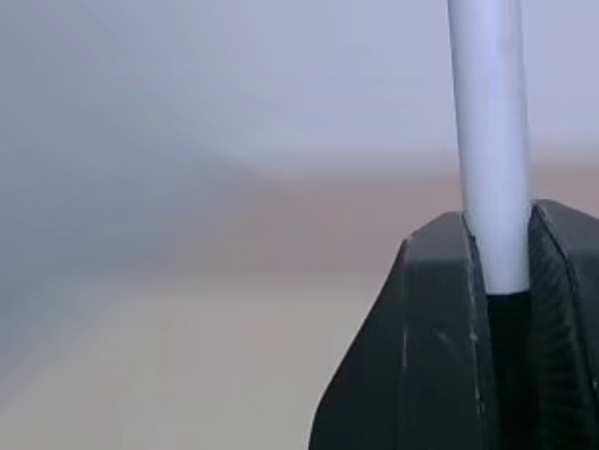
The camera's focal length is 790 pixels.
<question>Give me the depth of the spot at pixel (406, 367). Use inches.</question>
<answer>About 2.7 inches</answer>
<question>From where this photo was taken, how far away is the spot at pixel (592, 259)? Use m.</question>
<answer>About 0.073 metres</answer>
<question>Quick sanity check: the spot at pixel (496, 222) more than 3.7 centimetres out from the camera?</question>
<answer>Yes</answer>
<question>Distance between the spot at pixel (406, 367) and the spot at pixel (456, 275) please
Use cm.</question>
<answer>About 1.3 centimetres</answer>
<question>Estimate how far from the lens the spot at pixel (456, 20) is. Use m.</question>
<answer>About 0.088 metres</answer>
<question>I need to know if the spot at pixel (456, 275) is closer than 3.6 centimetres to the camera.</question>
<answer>No</answer>
